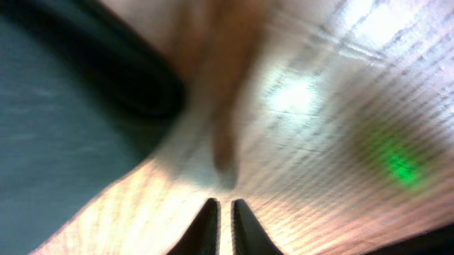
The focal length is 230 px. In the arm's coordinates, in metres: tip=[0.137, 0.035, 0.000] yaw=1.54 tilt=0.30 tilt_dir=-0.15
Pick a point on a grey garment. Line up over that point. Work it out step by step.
Grey garment: pixel (74, 141)
Spot straight below the gripper: (225, 187)
Offset right in the picture ≈ -0.056 m
Offset up in the picture ≈ 0.028 m
Picture right, in the arm's axes = (cos(yaw), sin(yaw)) = (cos(1.54), sin(1.54)) = (0.031, 1.000)
Picture up, in the arm's axes = (-sin(yaw), cos(yaw)) = (-1.000, 0.031)
Move = offset right · picture right + offset up · picture up = -0.056 · (0.031, 1.000) + 0.028 · (-1.000, 0.031) = (-0.030, -0.055) m
Target = tip + move = (0.137, 0.035) + (-0.030, -0.055) = (0.107, -0.020) m
Length of the move = √((-0.030)² + (-0.055)²) = 0.063 m
Lined up before moving (within 0.02 m)? 0.063 ≥ 0.02, so no
